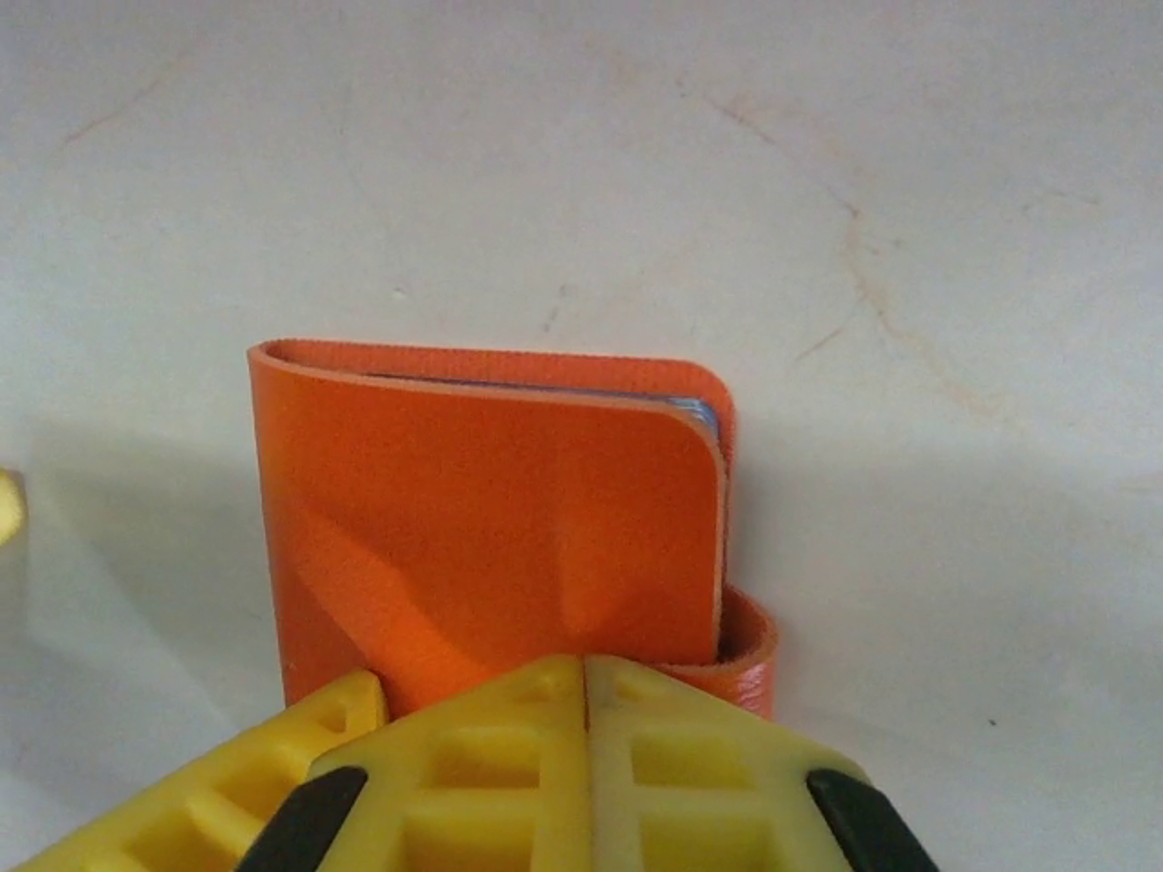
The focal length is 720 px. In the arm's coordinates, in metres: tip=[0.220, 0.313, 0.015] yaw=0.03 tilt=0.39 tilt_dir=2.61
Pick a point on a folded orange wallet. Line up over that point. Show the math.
Folded orange wallet: pixel (491, 527)
Spot straight below the gripper: (602, 666)
Offset right in the picture: about -0.012 m
Offset up in the picture: about 0.022 m
Picture right, in the arm's axes = (cos(yaw), sin(yaw)) = (cos(0.03), sin(0.03)) = (1.000, 0.030)
Picture up, in the arm's axes = (-sin(yaw), cos(yaw)) = (-0.030, 1.000)
Move = offset right * picture right + offset up * picture up = -0.012 * (1.000, 0.030) + 0.022 * (-0.030, 1.000) = (-0.013, 0.022) m
New position = tip + move = (0.220, 0.313) + (-0.013, 0.022) = (0.207, 0.335) m
Length of the move = sqrt((-0.013)^2 + 0.022^2) = 0.026 m
Lined up before the move (within 0.02 m)? 0.026 >= 0.02, so no
